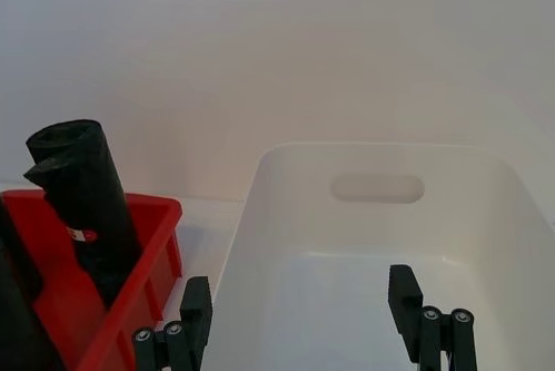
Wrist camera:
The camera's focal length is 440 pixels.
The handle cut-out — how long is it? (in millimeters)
77 mm
